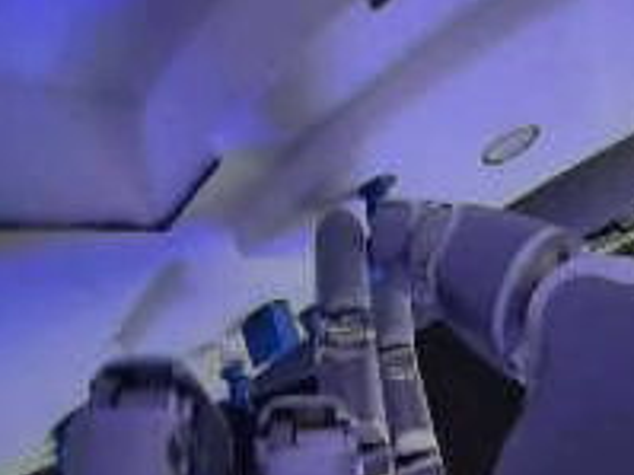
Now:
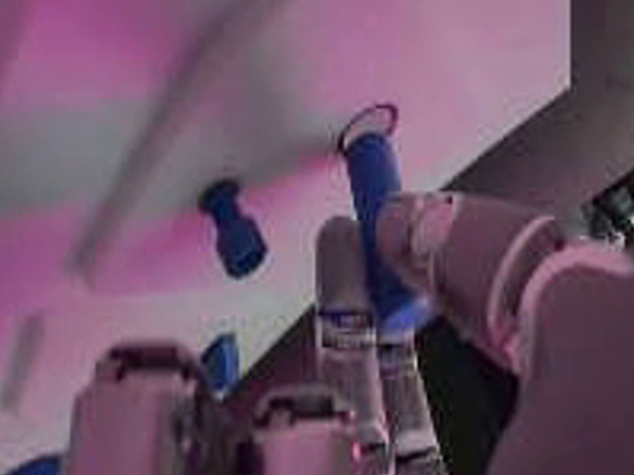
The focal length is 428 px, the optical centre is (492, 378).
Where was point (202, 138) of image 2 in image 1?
[386, 139]
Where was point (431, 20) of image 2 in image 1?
[588, 64]
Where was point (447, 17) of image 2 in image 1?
[600, 63]
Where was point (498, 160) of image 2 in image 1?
[592, 168]
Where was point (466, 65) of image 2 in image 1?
[599, 98]
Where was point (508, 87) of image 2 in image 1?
[622, 115]
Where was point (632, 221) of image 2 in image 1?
out of view
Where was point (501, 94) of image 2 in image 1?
[616, 119]
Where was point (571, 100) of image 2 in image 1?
out of view
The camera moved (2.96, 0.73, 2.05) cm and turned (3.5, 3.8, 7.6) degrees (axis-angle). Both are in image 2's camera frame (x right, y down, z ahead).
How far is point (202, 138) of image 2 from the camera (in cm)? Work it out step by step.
Same point in image 1: (386, 139)
Lens distortion: too large to triangulate
Depth by eye ≈ 8.4 cm
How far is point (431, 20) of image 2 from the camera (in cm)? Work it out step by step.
Same point in image 1: (588, 64)
Lens distortion: too large to triangulate
Depth by eye ≈ 10.7 cm
